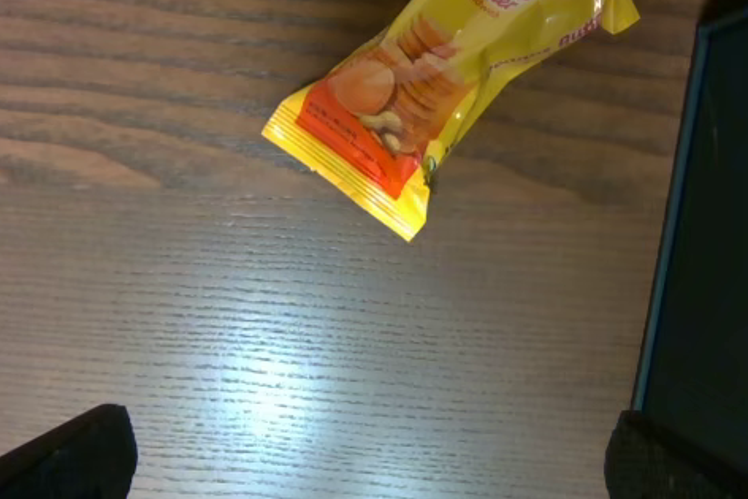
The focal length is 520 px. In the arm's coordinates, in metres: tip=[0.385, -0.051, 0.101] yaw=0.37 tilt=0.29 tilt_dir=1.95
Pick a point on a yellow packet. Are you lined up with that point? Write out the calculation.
Yellow packet: at (371, 125)
Where the gripper would land: (365, 291)
Offset right in the picture: about 0.001 m
Offset up in the picture: about 0.062 m
Picture right, in the arm's axes = (cos(yaw), sin(yaw)) = (cos(0.37), sin(0.37)) = (0.932, 0.362)
Picture up, in the arm's axes = (-sin(yaw), cos(yaw)) = (-0.362, 0.932)
Move = offset right * picture right + offset up * picture up = 0.001 * (0.932, 0.362) + 0.062 * (-0.362, 0.932) = (-0.022, 0.058) m
Goal = tip + move = (0.385, -0.051) + (-0.022, 0.058) = (0.363, 0.007) m
Length of the move = sqrt((-0.022)^2 + 0.058^2) = 0.062 m
Lined up (within 0.02 m)? 0.062 >= 0.02, so no
